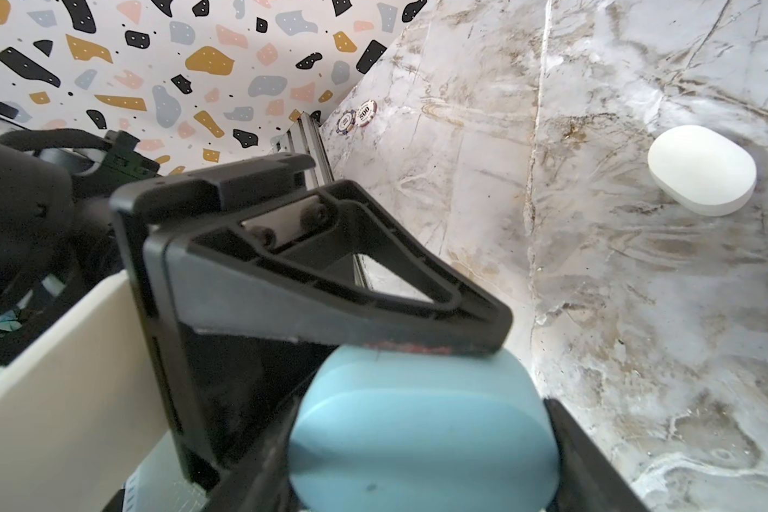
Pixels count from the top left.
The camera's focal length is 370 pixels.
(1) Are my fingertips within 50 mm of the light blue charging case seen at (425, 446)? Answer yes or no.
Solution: Yes.
